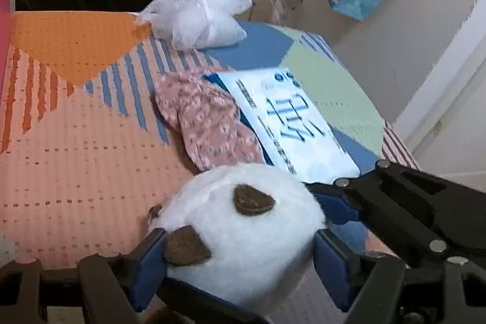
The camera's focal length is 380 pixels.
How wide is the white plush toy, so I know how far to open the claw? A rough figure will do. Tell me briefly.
I'd put it at 6 cm.

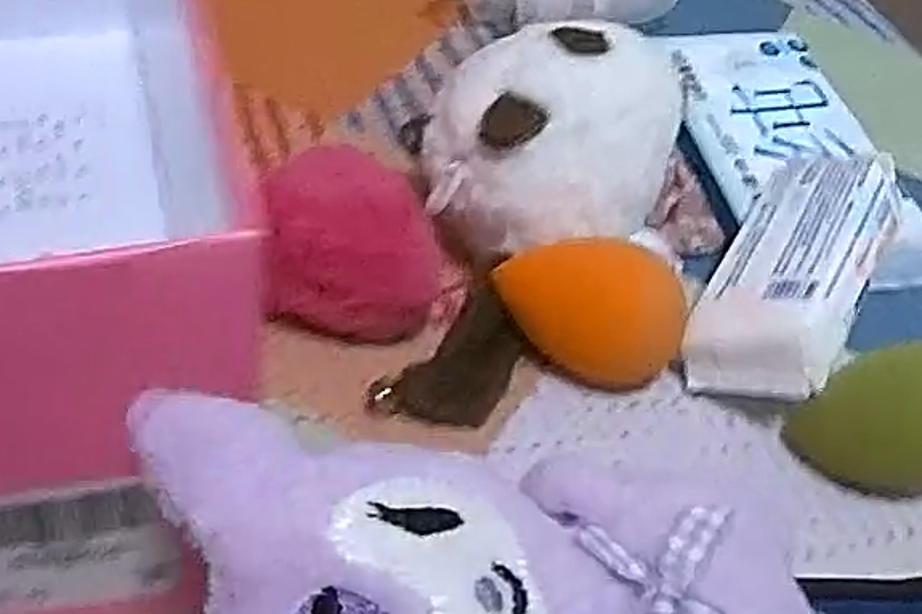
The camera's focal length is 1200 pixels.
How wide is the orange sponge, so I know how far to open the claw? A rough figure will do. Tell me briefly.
I'd put it at 4 cm.

